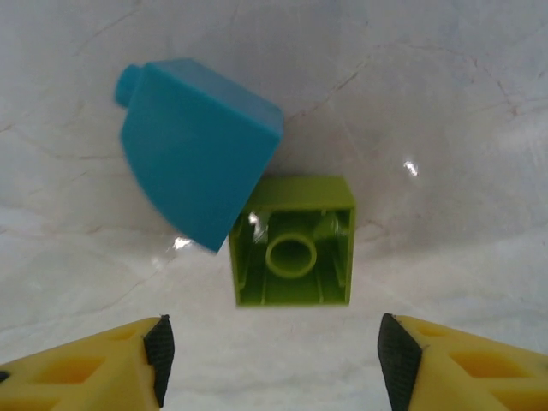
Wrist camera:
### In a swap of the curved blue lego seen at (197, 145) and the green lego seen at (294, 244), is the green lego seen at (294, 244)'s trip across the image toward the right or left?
left

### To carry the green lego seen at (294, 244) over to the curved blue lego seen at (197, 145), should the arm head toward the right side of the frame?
no

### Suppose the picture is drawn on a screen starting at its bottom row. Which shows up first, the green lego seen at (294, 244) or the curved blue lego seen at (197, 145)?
the green lego

